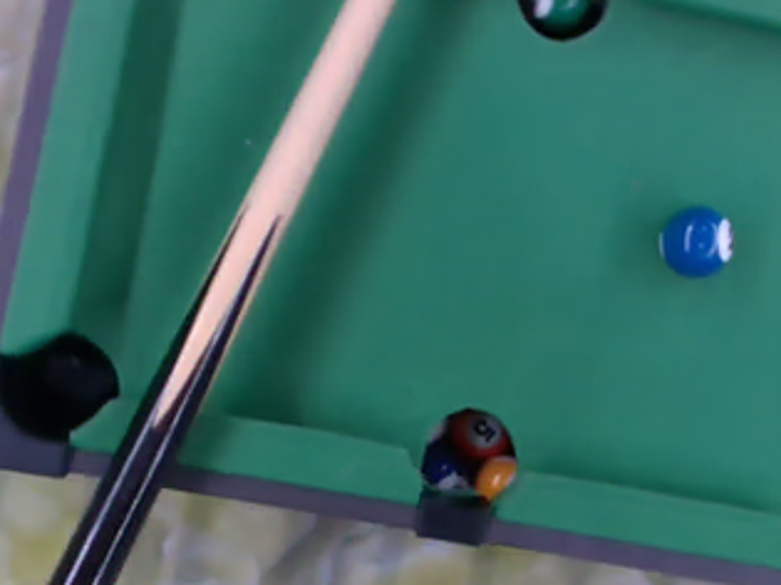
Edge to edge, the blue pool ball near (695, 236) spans 2.4cm.
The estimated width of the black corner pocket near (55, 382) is 4.1cm.
